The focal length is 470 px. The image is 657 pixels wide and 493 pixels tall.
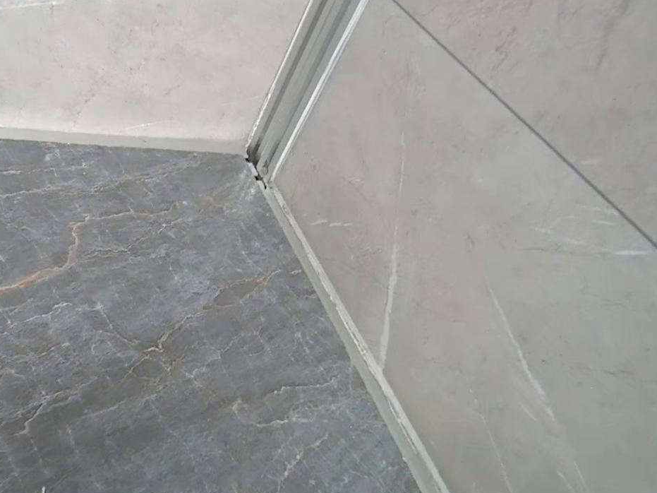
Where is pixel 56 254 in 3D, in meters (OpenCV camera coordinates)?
(-0.208, 0.004, 0.326)

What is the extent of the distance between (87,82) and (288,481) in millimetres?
372

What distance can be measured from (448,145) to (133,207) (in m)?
0.271

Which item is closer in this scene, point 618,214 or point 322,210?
point 618,214

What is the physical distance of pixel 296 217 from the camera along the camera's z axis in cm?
57.1

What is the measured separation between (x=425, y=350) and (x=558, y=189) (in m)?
0.157

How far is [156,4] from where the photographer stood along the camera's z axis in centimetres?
41.3

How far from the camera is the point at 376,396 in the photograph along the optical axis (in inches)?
15.69

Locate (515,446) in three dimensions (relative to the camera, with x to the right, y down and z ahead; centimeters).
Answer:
(13.5, 14.4, 40.5)

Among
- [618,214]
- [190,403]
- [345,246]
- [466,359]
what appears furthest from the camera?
[345,246]

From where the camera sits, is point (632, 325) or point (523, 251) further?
point (523, 251)

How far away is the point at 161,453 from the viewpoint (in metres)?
0.273

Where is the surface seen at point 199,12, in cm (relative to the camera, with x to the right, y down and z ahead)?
(-12.1, -20.1, 44.0)

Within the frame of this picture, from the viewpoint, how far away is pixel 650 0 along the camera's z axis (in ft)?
1.151

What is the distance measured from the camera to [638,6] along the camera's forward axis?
13.96 inches

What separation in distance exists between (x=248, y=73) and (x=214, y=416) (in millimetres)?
344

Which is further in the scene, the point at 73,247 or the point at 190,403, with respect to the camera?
the point at 73,247

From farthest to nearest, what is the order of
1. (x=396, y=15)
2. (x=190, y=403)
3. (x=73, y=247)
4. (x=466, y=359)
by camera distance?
(x=396, y=15), (x=466, y=359), (x=73, y=247), (x=190, y=403)

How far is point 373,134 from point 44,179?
1.013 ft

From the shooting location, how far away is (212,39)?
465 mm

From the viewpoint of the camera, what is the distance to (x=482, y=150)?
1.383 ft

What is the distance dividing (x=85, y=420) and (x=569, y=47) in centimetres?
38.6

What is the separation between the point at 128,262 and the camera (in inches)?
14.06
